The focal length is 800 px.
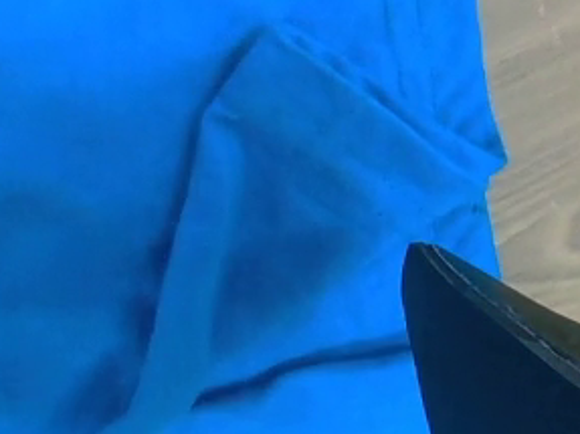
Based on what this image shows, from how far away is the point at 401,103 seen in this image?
17.9 centimetres

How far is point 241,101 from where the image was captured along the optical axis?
169 mm

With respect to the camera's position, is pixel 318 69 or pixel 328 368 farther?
pixel 328 368

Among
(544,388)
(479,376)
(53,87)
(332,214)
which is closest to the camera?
(544,388)

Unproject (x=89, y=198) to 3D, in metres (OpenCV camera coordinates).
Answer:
(-0.042, -0.004, 0.166)

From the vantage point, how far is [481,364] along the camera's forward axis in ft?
0.376

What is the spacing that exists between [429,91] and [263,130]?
0.128 ft

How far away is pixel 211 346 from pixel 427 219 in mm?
58

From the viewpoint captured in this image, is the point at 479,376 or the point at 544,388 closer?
the point at 544,388

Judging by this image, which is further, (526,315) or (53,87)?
(53,87)

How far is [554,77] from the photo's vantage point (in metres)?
0.193

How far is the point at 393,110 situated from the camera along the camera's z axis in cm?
17.9

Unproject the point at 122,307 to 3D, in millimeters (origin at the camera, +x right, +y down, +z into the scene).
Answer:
(-37, 20, 175)

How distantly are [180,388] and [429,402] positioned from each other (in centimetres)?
6.4

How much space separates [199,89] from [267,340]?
0.060 m

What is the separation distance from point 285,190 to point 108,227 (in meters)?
0.040

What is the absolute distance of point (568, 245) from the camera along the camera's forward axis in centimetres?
20.8

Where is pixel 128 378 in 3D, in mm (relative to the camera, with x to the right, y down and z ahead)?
(-37, 36, 180)

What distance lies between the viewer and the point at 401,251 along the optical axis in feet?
0.627

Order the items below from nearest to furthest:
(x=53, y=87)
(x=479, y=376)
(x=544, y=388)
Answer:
(x=544, y=388), (x=479, y=376), (x=53, y=87)

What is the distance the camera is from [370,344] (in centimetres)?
19.8

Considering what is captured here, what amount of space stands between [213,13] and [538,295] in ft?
0.360

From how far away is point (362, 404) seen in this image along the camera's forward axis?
19.9 centimetres
